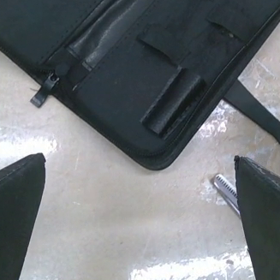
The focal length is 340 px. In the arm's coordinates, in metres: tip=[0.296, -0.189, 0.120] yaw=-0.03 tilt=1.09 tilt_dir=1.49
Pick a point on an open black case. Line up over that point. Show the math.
Open black case: at (127, 14)
Where the gripper would land: (130, 178)
Offset right in the image ≈ -0.005 m
Offset up in the image ≈ 0.126 m
Image right, in the arm's axes = (cos(yaw), sin(yaw)) = (cos(-0.03), sin(-0.03)) = (1.000, -0.030)
Image up, in the arm's axes = (-sin(yaw), cos(yaw)) = (0.030, 1.000)
Move = offset right × image right + offset up × image up = -0.005 × (1.000, -0.030) + 0.126 × (0.030, 1.000) = (-0.001, 0.126) m
Target = tip + move = (0.296, -0.189) + (-0.001, 0.126) = (0.295, -0.063) m
Length of the move = √((-0.001)² + 0.126²) = 0.126 m
Lined up before moving (within 0.02 m)? 0.126 ≥ 0.02, so no
